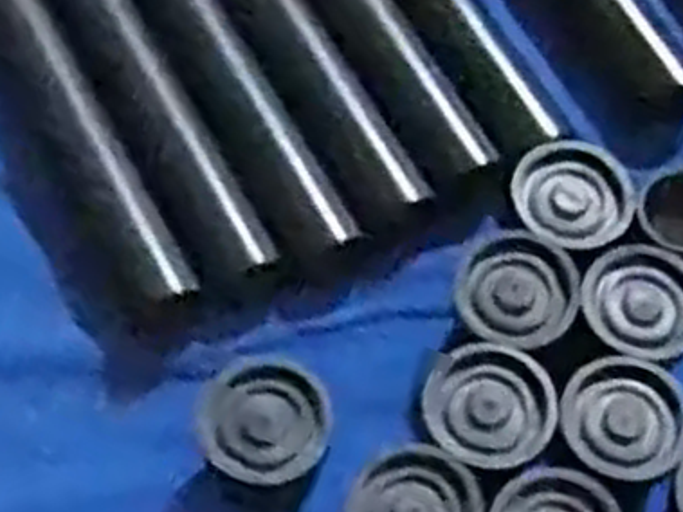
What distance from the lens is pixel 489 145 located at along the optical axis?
418 mm

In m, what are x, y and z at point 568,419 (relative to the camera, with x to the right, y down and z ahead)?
(0.061, 0.044, 0.367)

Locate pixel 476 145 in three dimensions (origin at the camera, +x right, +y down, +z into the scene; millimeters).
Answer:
(42, -34, 420)

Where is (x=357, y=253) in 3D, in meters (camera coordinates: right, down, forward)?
(0.005, -0.001, 0.401)

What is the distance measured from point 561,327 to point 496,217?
0.131ft

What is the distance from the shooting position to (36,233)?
1.369 ft

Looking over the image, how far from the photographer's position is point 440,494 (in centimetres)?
35.6

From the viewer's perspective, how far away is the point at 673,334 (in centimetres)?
38.2

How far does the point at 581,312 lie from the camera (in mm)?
380

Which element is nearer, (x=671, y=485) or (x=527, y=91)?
(x=671, y=485)

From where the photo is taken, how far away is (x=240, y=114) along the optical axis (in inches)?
16.65

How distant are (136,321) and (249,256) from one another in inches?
1.47

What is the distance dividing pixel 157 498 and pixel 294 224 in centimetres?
8.8

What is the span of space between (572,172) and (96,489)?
164mm

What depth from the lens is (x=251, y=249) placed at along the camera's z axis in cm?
39.8

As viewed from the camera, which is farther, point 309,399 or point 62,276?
point 62,276

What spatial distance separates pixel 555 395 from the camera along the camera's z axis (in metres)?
0.370

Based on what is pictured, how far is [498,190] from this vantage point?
40.3 centimetres

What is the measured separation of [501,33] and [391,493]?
16.7 centimetres

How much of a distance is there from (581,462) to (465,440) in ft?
0.103

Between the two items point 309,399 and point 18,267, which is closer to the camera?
point 309,399
